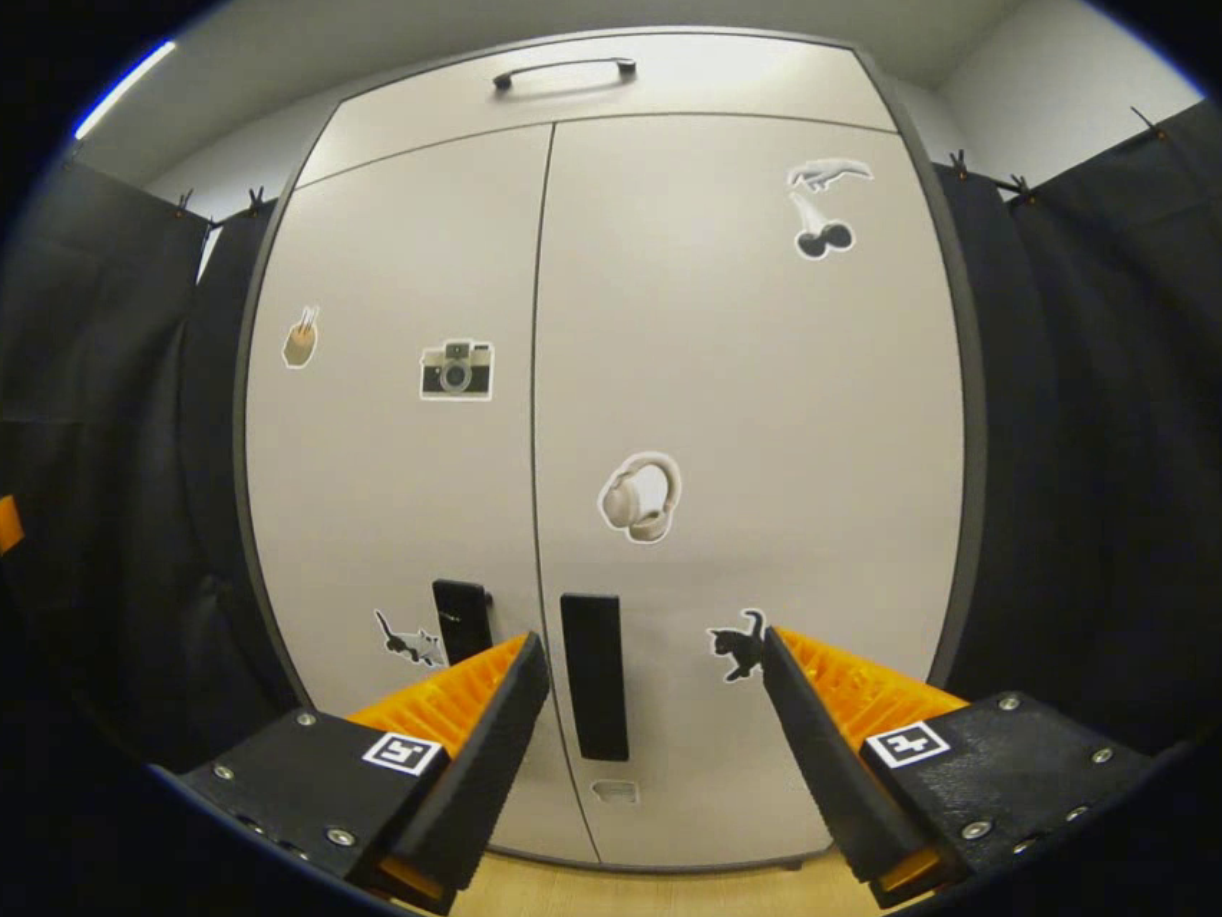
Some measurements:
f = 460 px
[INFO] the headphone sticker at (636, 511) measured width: 4 centimeters
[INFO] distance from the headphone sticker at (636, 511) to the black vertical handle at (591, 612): 7 centimeters
